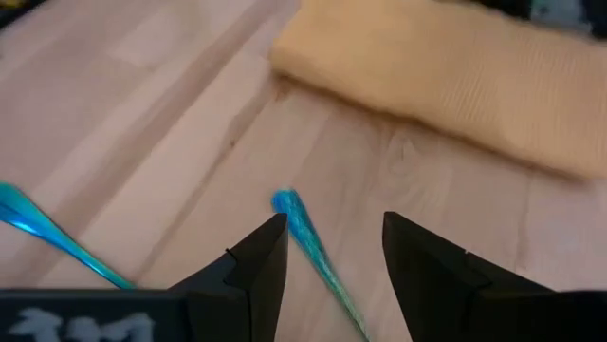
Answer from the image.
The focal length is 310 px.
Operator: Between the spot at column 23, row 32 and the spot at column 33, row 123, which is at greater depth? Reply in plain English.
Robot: The spot at column 23, row 32 is the farther one.
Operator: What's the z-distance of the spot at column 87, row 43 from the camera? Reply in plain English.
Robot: About 0.250 m from the camera.
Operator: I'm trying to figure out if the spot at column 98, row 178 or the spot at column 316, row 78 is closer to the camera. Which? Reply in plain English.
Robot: The spot at column 98, row 178 is closer.
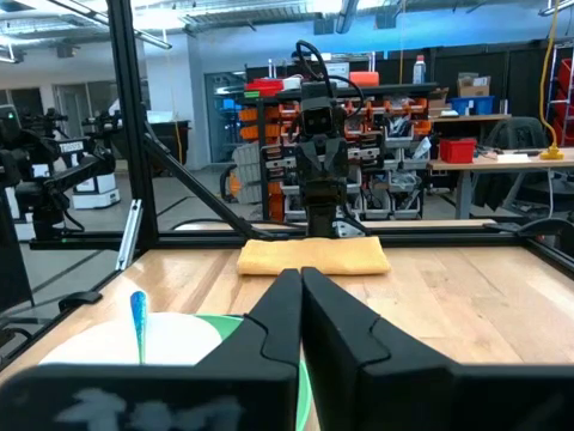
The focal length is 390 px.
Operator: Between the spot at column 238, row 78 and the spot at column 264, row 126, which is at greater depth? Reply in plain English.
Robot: The spot at column 238, row 78 is the farther one.
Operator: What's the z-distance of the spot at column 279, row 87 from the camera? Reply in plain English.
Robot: About 2.644 m from the camera.
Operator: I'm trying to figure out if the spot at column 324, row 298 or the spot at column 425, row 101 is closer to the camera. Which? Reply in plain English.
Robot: The spot at column 324, row 298 is closer.
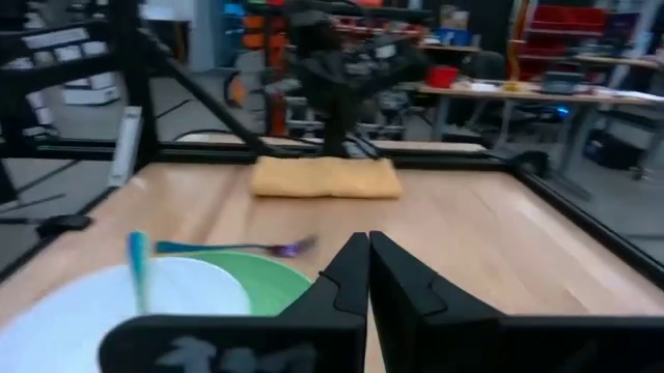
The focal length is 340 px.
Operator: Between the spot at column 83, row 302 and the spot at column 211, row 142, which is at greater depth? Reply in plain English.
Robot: The spot at column 211, row 142 is the farther one.
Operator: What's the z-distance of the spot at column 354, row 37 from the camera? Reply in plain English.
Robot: About 2.063 m from the camera.
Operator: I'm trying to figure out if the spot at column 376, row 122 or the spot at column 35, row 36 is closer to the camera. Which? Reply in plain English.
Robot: The spot at column 35, row 36 is closer.
